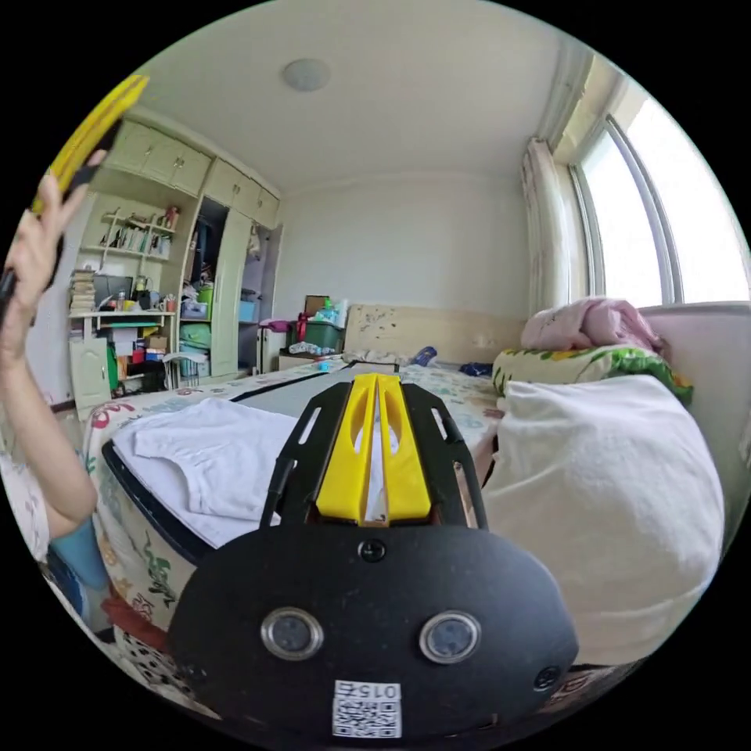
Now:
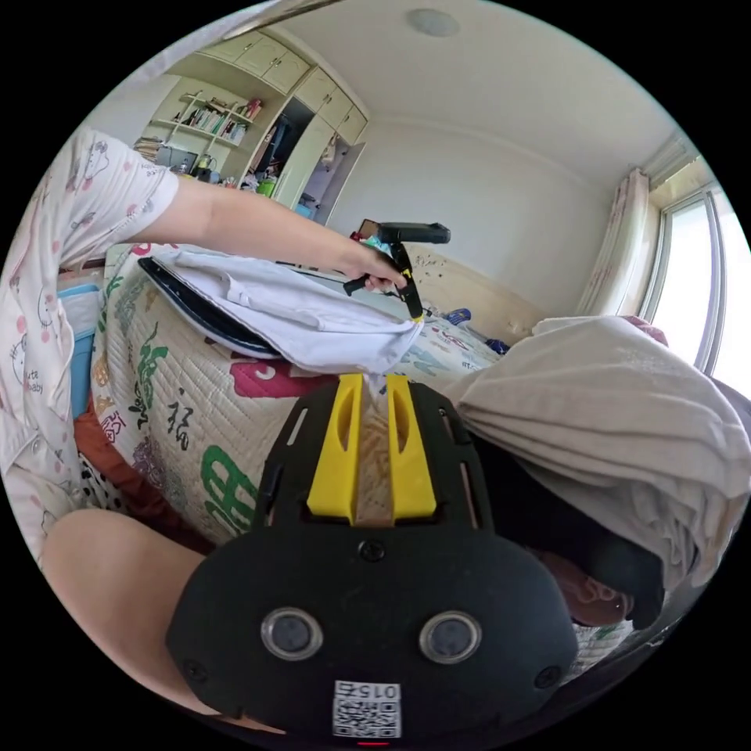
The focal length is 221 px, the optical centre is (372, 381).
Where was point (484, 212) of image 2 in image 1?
[411, 248]
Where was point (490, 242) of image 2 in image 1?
[426, 274]
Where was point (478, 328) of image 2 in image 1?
[447, 358]
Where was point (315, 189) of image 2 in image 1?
[252, 282]
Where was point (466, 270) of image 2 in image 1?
[415, 310]
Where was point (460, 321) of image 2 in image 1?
[428, 360]
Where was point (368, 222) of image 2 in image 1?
[310, 298]
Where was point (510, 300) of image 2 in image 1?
[466, 319]
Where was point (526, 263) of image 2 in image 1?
[467, 278]
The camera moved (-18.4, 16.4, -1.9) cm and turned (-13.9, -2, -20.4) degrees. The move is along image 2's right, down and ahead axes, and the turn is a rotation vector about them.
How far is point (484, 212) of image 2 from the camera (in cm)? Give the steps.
In image 1: (411, 248)
Lens distortion: too large to triangulate
Estimated depth ≈ 257.9 cm
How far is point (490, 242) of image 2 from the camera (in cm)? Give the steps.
In image 1: (426, 274)
Lens distortion: too large to triangulate
Estimated depth ≈ 272.4 cm
